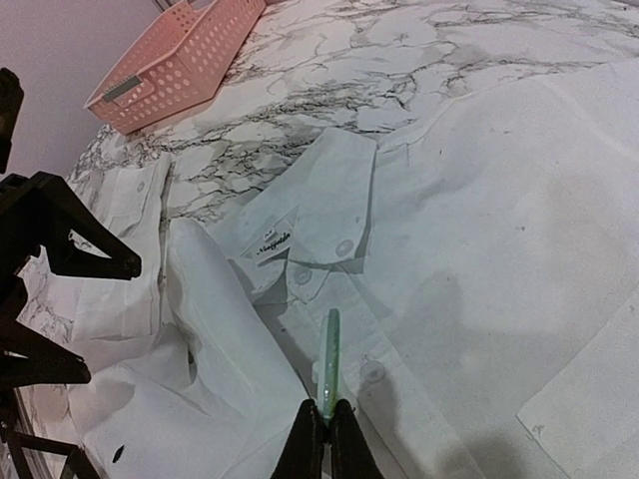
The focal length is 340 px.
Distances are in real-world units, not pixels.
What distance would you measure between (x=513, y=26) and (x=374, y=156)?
0.690 ft

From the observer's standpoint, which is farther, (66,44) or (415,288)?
(66,44)

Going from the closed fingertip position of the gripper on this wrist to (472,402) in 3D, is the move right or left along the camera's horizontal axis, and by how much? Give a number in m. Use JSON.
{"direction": "right", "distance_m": 0.068}

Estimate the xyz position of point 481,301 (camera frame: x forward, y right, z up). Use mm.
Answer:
(155, 80, -32)

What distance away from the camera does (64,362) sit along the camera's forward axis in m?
0.110

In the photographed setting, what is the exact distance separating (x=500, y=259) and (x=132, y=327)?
0.270m

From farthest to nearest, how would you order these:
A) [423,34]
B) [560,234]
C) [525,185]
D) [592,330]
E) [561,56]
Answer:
[423,34]
[561,56]
[525,185]
[560,234]
[592,330]

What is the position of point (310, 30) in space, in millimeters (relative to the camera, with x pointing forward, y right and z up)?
(375, -14, 261)

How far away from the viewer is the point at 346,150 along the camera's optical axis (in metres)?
0.234

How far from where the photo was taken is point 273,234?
8.82 inches

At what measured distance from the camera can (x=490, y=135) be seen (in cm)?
19.7

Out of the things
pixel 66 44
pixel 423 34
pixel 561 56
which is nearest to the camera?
pixel 561 56

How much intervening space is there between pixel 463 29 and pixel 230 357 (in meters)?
0.338

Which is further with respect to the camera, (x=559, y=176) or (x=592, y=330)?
(x=559, y=176)

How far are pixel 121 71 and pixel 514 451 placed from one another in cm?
63.2

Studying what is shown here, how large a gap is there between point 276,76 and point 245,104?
1.87 inches

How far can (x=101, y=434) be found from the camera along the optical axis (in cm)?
19.3

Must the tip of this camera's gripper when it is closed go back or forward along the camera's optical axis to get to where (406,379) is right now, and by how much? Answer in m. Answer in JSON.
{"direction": "forward", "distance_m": 0.057}

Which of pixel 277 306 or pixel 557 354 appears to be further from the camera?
pixel 277 306

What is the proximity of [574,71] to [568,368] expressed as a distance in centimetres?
22.5

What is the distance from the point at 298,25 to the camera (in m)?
0.397

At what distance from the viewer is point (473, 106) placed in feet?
0.707

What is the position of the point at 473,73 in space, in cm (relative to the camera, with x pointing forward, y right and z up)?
(23.5, 12.4, 13.3)

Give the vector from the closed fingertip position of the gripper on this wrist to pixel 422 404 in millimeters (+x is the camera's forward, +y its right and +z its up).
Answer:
(48, 46, -25)

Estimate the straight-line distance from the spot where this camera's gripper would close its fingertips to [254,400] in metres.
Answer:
0.075

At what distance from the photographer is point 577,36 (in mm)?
211

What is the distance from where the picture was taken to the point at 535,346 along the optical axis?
0.133m
